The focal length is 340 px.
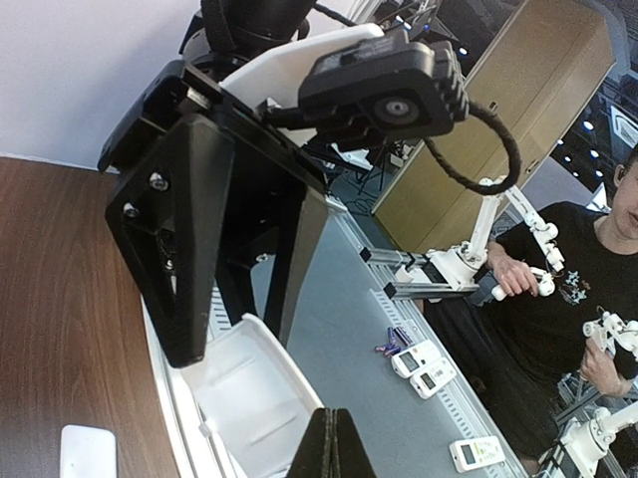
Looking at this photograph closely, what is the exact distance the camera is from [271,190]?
146mm

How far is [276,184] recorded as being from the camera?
144 millimetres

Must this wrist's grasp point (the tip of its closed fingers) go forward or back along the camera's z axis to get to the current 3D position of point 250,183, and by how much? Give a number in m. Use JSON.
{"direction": "forward", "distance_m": 0.047}

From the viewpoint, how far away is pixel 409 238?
2.86 meters

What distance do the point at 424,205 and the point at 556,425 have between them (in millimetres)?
2259

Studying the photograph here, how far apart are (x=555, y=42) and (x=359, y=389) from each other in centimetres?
267.7

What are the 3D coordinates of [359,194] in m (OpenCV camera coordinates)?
(0.317, -0.538, 3.306)

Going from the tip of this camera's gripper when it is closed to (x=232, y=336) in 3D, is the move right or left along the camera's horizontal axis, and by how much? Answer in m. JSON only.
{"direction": "left", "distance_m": 0.032}

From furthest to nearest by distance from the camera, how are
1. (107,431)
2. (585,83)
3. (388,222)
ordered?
(388,222), (585,83), (107,431)

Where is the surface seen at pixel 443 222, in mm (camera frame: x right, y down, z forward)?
(940, -213, 2619)

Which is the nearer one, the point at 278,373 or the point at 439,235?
the point at 278,373

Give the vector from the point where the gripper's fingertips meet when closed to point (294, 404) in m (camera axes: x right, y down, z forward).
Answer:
(-0.011, -0.005, 0.002)

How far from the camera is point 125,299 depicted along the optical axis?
375 mm

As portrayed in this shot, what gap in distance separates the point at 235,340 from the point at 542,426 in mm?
933

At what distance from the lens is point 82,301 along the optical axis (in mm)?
333

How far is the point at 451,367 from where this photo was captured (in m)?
0.61

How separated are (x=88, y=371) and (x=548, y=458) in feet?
2.86

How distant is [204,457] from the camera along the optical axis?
0.29 metres

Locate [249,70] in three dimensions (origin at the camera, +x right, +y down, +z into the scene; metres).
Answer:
(-0.030, -0.070, 0.116)

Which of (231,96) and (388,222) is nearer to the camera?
(231,96)

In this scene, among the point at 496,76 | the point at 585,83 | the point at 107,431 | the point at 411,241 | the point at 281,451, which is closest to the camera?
the point at 281,451

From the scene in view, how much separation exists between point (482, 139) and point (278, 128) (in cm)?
248.2

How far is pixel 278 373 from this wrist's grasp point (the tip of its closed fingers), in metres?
0.02

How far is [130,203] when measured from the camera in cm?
11.5

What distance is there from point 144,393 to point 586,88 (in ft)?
9.62

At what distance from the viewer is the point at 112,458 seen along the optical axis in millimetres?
224

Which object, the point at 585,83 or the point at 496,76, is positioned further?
the point at 496,76
